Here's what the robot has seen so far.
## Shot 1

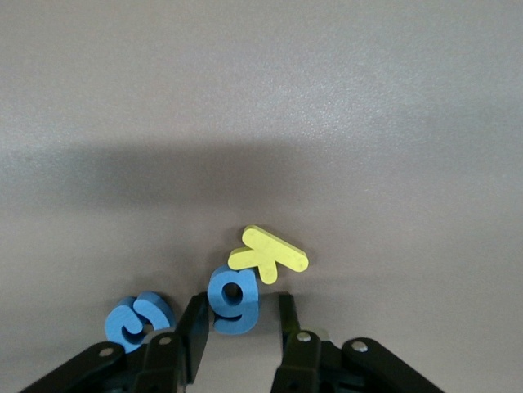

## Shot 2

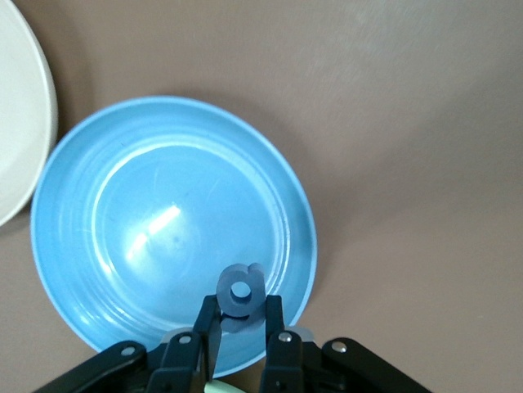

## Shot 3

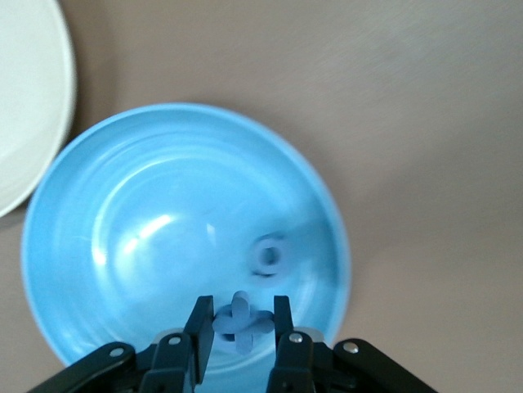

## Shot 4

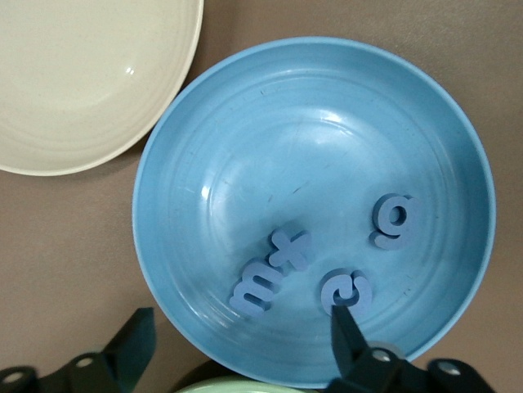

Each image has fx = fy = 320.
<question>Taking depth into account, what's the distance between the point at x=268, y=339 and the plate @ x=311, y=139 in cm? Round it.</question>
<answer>13</answer>
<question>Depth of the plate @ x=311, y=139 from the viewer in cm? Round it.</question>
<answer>19</answer>
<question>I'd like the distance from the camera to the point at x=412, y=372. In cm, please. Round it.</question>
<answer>10</answer>
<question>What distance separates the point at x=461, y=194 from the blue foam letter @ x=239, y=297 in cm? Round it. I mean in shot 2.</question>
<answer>16</answer>
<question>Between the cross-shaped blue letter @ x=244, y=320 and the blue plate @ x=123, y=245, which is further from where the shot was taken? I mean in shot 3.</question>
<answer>blue plate</answer>
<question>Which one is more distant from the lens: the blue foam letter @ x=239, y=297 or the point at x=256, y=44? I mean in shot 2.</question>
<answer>point at x=256, y=44</answer>
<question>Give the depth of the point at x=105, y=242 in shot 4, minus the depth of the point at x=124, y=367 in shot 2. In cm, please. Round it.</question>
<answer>12</answer>
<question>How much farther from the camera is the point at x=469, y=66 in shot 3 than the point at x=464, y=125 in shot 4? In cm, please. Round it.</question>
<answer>3</answer>
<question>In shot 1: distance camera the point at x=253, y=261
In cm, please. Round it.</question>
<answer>14</answer>
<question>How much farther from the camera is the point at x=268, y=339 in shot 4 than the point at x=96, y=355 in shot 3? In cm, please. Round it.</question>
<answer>10</answer>
